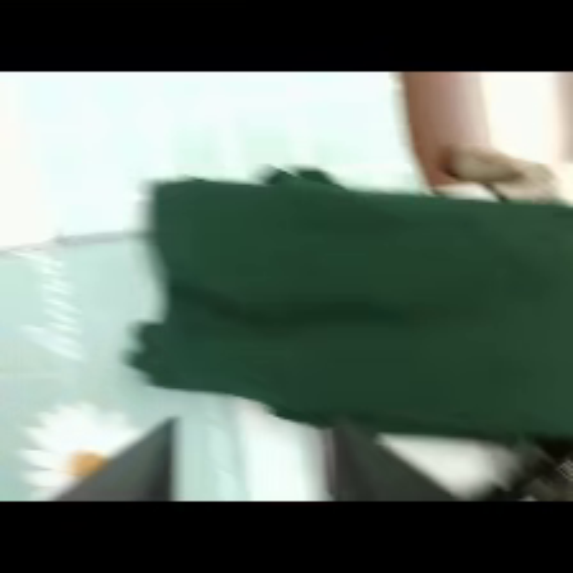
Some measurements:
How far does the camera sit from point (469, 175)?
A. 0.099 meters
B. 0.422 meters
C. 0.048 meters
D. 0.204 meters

B

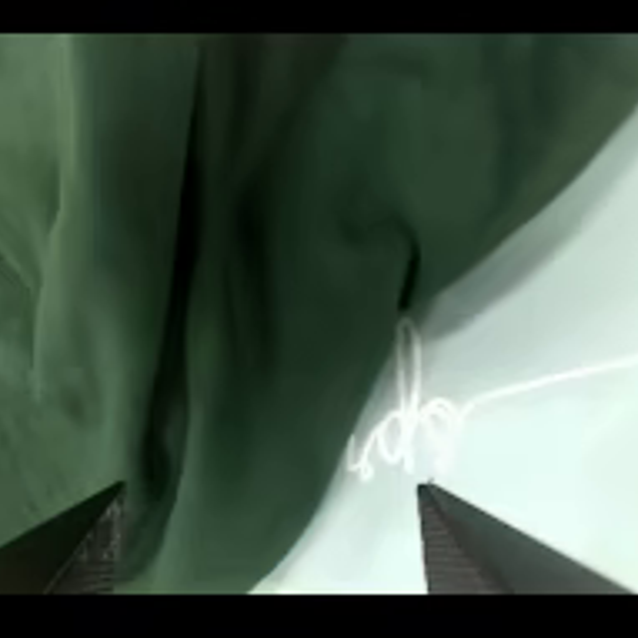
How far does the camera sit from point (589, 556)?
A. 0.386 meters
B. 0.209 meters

B

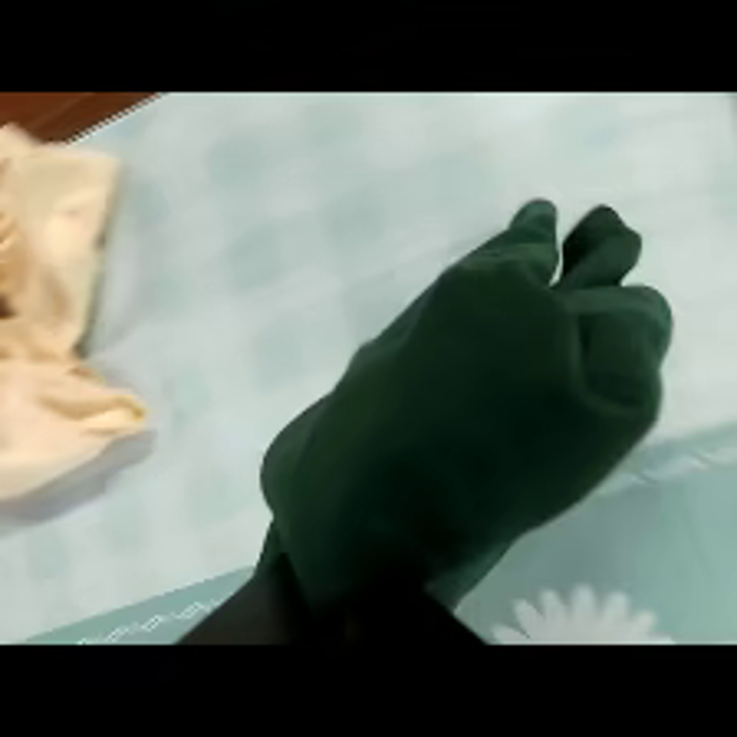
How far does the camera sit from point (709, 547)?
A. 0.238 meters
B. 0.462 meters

B

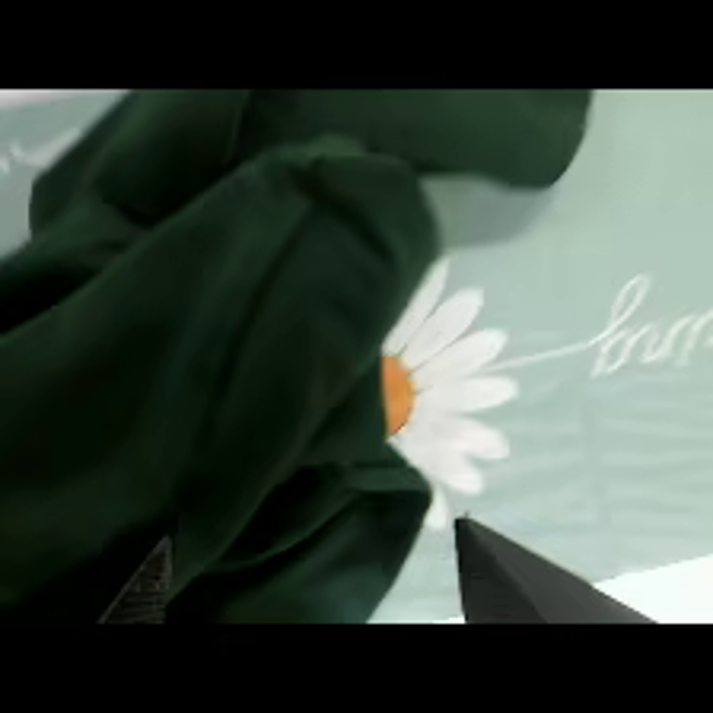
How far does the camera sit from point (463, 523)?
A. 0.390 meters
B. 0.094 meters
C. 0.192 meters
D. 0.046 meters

C

